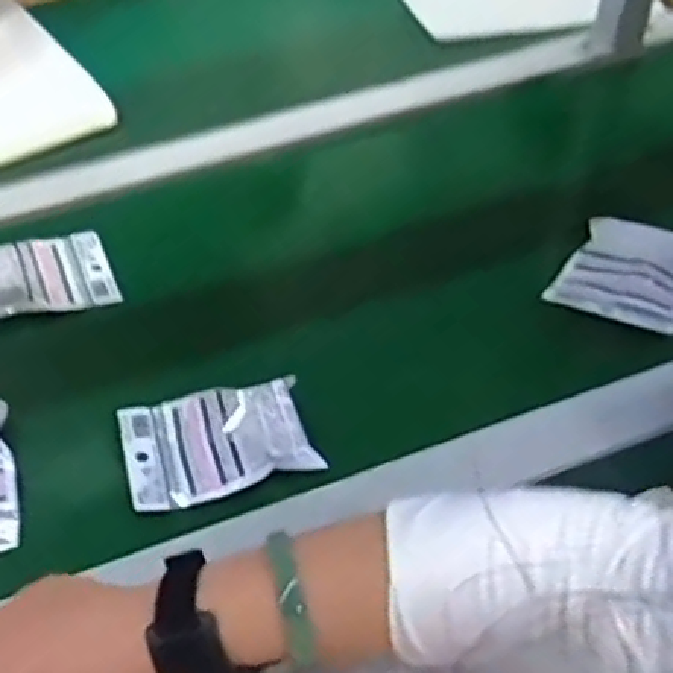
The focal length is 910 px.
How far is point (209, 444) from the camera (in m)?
0.636
